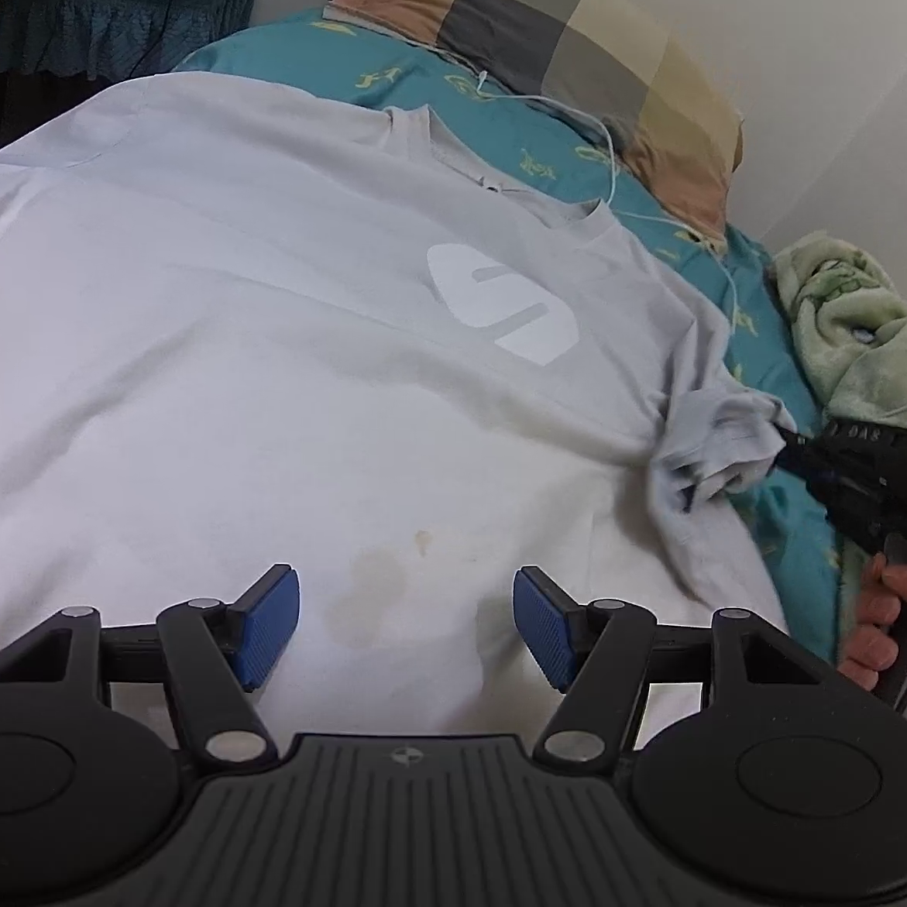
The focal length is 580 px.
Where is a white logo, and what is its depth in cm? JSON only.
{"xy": [503, 303], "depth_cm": 29.1}
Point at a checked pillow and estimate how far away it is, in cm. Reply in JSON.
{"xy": [564, 31], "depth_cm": 69.9}
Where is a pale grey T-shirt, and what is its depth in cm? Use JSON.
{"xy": [215, 334], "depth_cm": 19.8}
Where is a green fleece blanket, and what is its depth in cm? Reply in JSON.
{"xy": [867, 319], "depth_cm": 58.7}
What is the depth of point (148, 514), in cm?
15.4
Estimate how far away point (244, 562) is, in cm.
15.7
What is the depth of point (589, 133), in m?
0.71
